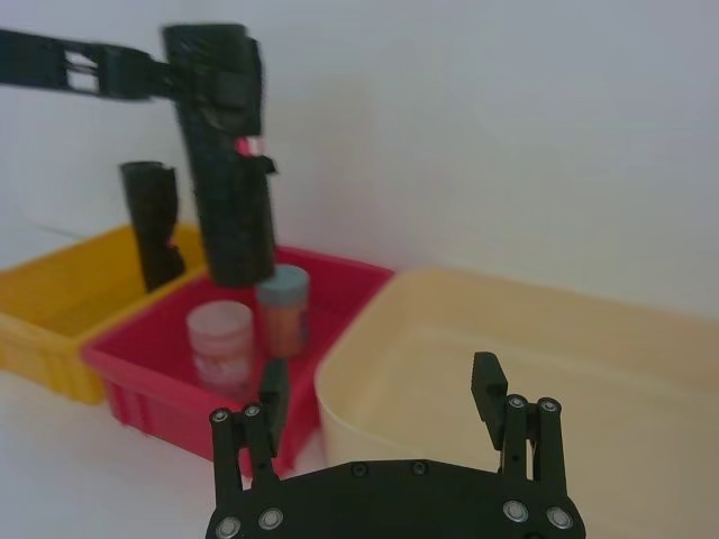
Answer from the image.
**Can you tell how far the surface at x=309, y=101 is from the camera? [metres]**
0.480 m from the camera.

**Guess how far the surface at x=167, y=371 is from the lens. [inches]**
Close to 16.2 in.

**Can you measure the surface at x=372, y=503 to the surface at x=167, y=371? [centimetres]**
~36.1 cm

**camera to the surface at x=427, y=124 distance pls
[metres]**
Roughly 0.435 m from the viewpoint.

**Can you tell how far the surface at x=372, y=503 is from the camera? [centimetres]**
About 10.4 cm.

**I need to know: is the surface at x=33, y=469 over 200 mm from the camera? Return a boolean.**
true

